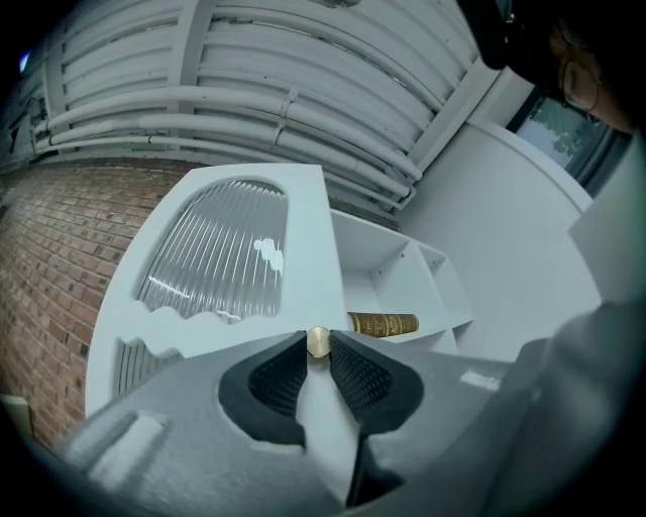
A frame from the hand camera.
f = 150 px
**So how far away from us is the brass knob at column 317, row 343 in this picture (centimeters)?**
10.9 cm

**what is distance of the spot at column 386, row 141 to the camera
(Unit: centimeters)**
106.6 cm

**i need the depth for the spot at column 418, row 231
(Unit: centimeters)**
112.4 cm

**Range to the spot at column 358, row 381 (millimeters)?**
71 mm

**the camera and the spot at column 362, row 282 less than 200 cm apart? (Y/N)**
Y

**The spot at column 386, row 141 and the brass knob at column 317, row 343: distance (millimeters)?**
1513 mm

